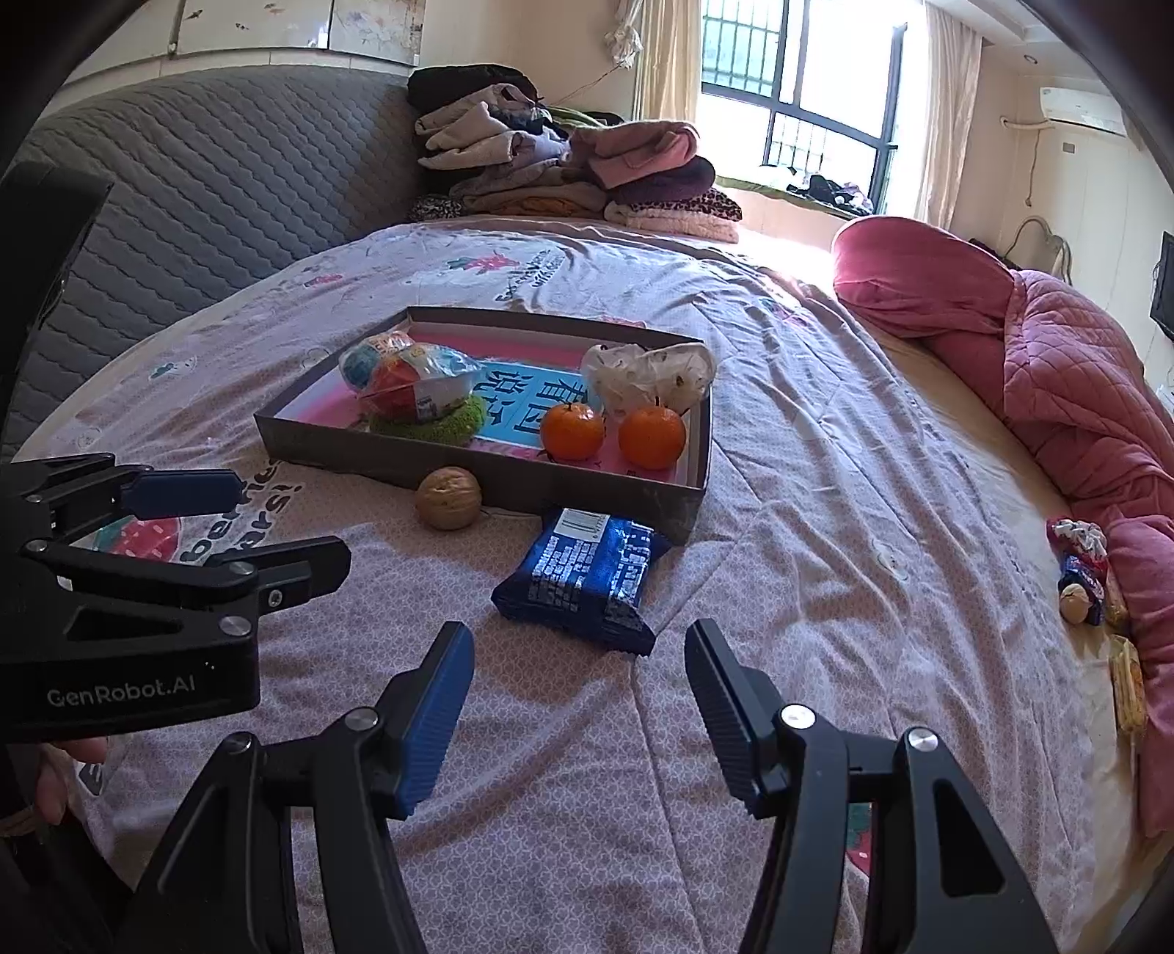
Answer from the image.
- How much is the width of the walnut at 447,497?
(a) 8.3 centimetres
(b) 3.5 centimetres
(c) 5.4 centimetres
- b
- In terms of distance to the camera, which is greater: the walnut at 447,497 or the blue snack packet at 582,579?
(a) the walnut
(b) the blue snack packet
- a
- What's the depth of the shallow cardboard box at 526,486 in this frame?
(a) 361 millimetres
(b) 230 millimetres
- b
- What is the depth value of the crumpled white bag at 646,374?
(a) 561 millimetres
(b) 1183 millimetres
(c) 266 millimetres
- c
